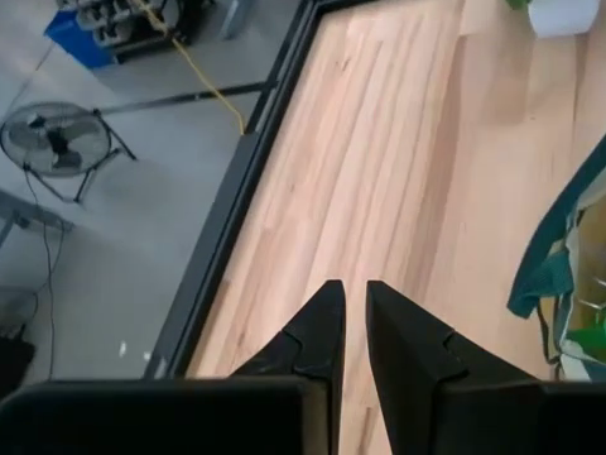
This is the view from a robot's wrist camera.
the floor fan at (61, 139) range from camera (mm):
2229
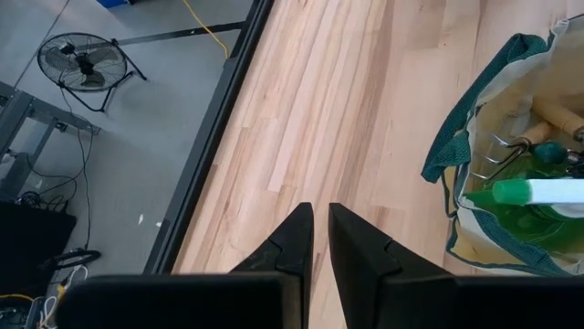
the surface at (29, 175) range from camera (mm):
2402
